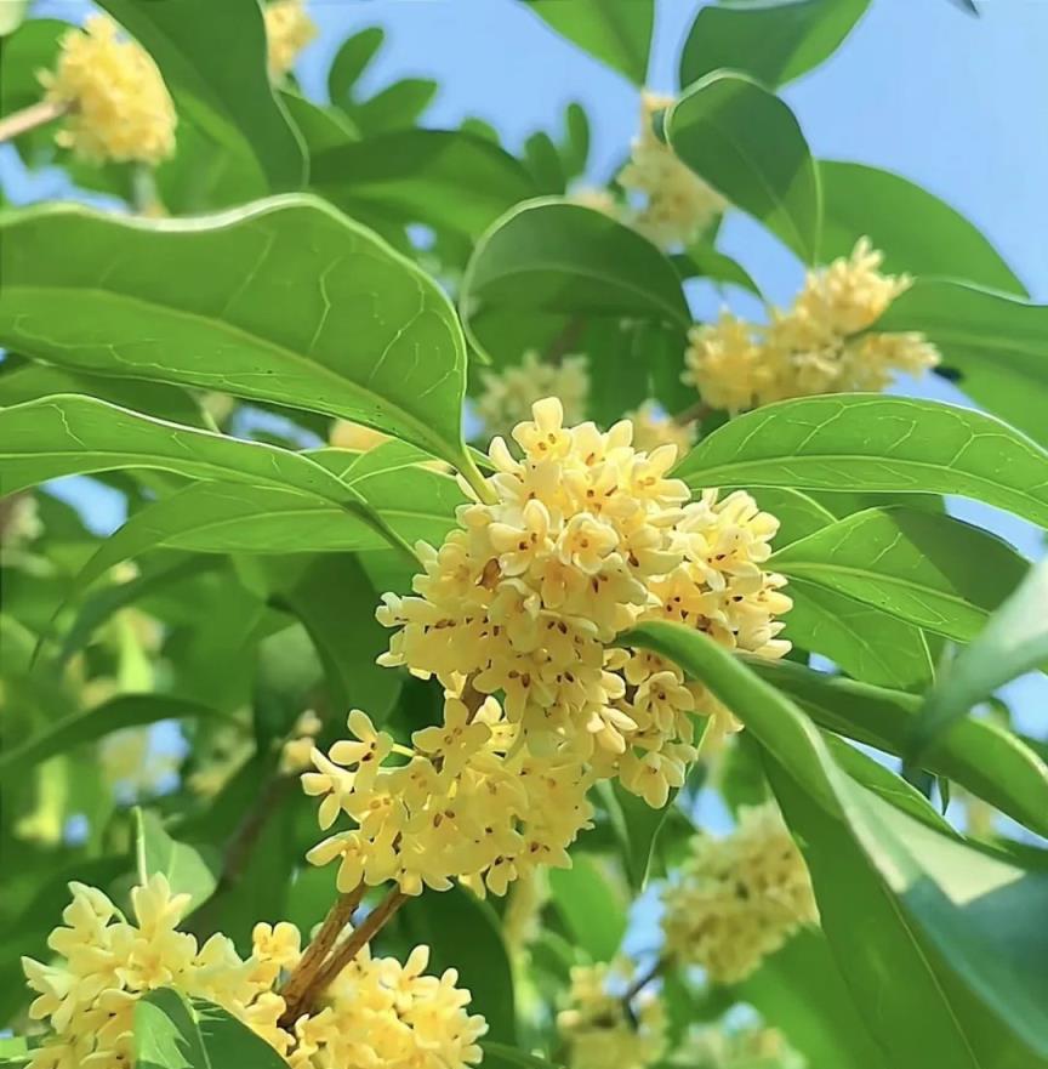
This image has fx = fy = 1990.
the broad green leaf seen at (909, 567) observed depth:
309 millimeters
camera range to the dense flower bunch seen at (547, 660):
272 millimeters
the surface at (835, 911) range from camera:
301 millimeters
the surface at (719, 364) compared to the surface at (660, 692), nearer:
The surface at (660, 692)
